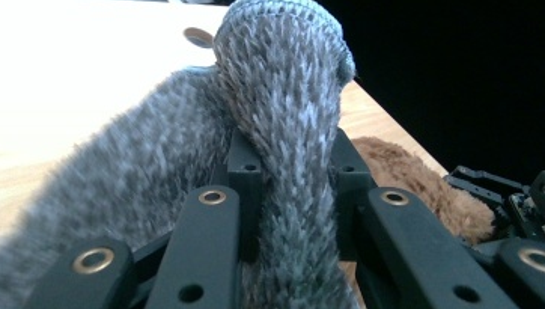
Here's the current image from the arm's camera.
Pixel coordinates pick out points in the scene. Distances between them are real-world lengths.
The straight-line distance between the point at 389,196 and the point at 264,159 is 3.3 cm.
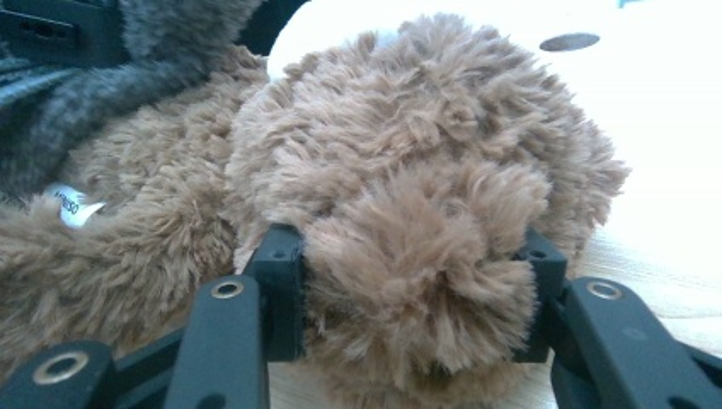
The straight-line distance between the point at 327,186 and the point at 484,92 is 4.2 cm.
